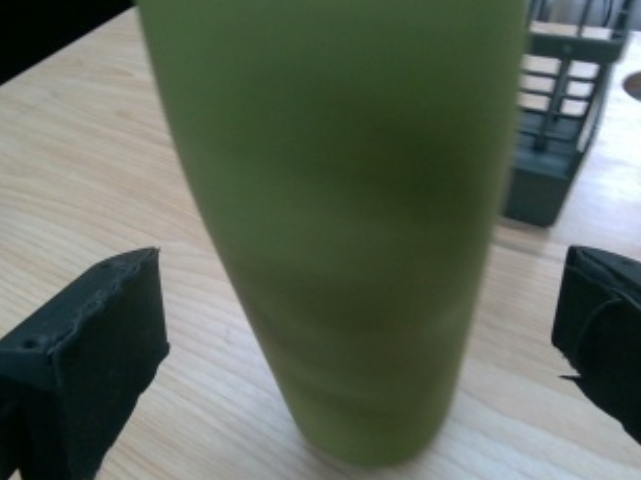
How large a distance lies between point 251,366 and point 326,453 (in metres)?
0.054

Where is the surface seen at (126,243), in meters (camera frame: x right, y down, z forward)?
(-0.121, 0.002, 0.282)

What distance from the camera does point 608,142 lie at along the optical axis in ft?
0.941

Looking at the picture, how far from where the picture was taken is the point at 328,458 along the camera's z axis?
0.604 feet

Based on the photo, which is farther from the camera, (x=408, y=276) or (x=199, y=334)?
(x=199, y=334)

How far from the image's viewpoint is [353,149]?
2.92 inches

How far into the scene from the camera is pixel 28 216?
0.314m

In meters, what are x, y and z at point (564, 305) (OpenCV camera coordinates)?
(0.047, 0.013, 0.086)

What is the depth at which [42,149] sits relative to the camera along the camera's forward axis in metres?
0.367

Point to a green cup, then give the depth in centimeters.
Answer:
(349, 218), 8.3 centimeters

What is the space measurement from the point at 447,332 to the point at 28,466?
0.094 metres

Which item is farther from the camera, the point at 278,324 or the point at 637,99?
the point at 637,99

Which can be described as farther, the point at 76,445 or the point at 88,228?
the point at 88,228

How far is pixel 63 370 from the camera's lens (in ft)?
0.202

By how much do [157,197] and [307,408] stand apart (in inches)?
8.19

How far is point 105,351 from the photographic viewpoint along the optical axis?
0.071 m

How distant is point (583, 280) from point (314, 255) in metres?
0.049

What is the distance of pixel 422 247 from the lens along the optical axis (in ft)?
0.295
